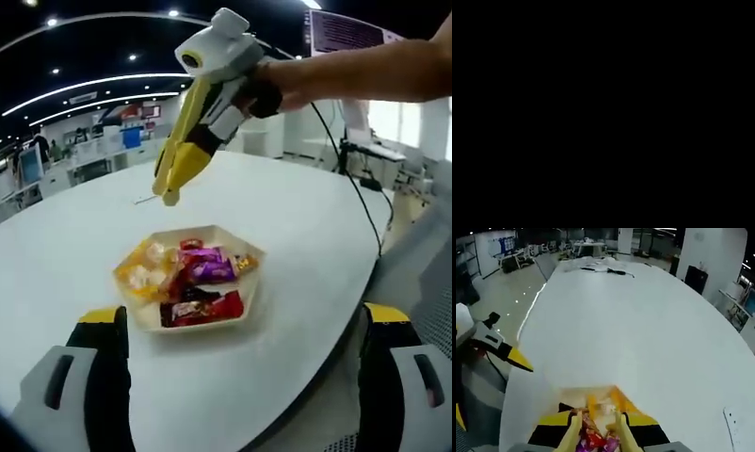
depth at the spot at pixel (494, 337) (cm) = 17.3
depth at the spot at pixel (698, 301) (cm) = 81.2
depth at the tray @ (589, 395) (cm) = 25.9
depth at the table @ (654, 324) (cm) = 49.8
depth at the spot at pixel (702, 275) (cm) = 181.9
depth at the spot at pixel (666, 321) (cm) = 52.8
